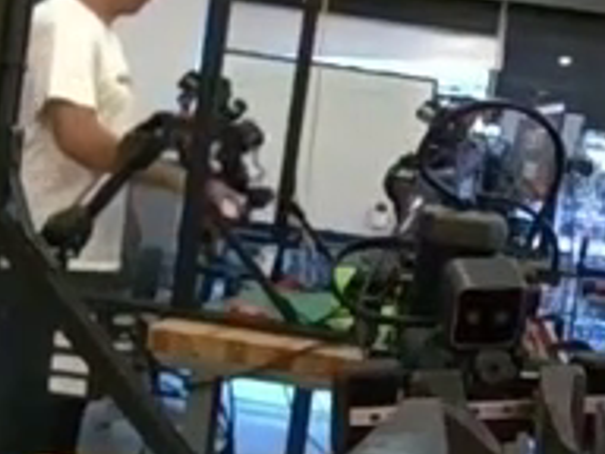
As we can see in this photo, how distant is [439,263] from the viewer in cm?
66.0

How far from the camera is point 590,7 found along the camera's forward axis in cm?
468.2

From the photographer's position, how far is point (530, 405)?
599 millimetres

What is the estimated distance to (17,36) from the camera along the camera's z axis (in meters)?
0.792

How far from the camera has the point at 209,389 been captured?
2.000 m

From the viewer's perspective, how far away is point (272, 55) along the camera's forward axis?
3.788m

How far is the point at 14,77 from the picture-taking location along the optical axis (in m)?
0.794

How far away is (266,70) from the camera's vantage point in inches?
143.17

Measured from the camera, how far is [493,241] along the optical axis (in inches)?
25.66
